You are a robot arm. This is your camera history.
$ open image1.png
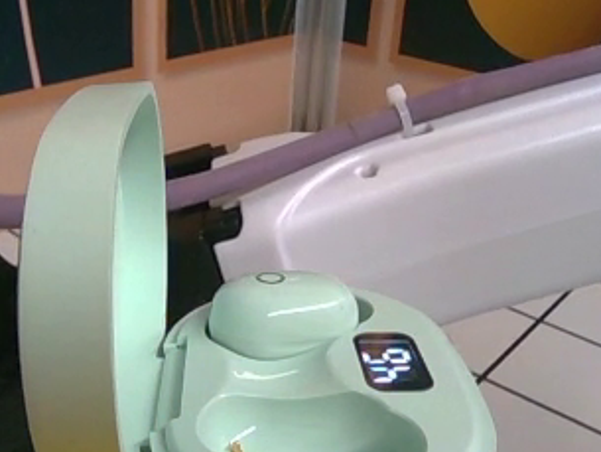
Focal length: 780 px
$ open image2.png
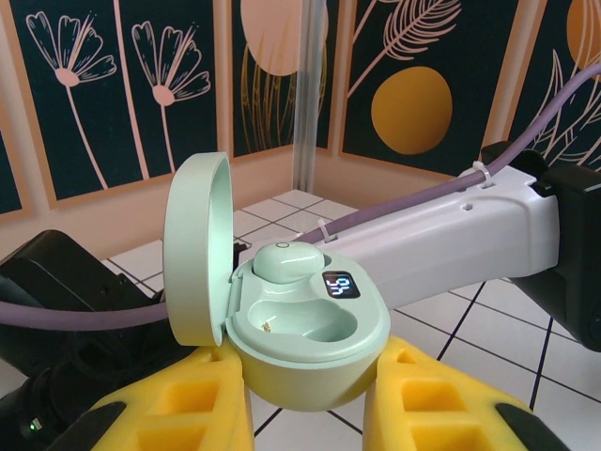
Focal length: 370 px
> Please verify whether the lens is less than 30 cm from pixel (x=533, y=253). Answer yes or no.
yes
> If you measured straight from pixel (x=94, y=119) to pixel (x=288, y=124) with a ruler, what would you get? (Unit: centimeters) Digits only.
46.5
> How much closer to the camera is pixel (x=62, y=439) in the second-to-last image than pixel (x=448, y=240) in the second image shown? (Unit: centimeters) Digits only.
13.1
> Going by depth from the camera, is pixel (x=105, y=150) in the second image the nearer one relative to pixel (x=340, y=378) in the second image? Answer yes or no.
no
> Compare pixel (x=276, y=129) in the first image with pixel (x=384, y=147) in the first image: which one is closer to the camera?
pixel (x=384, y=147) in the first image
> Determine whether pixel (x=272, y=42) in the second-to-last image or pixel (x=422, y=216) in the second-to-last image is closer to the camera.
pixel (x=422, y=216) in the second-to-last image
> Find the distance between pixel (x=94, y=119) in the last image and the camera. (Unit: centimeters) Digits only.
53.9
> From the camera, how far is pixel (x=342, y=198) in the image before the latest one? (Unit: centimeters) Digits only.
19.7
